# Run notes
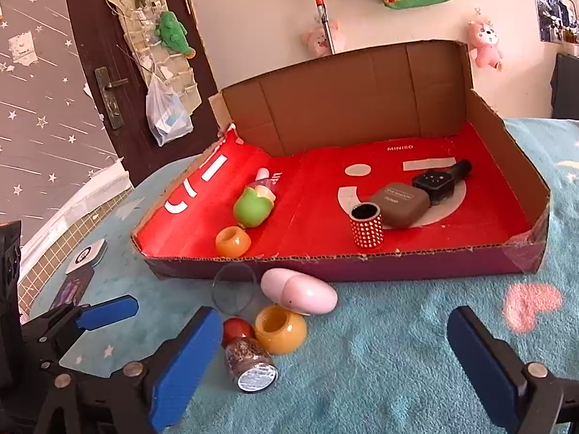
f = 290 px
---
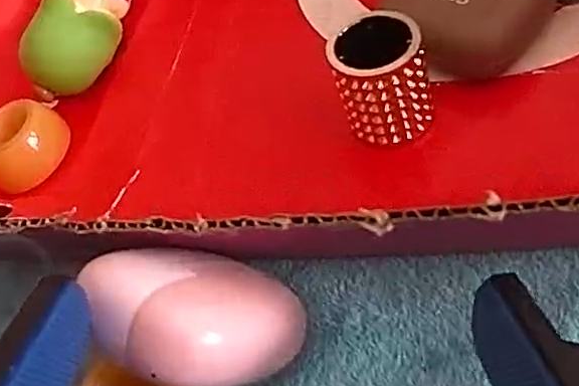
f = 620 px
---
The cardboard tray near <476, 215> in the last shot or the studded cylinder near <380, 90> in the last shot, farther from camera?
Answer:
studded cylinder
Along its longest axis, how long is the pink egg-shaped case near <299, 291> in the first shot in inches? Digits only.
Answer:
2.1
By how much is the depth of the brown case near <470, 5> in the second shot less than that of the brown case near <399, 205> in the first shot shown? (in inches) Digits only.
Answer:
2.8
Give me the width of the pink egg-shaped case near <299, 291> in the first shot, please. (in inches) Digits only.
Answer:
1.0
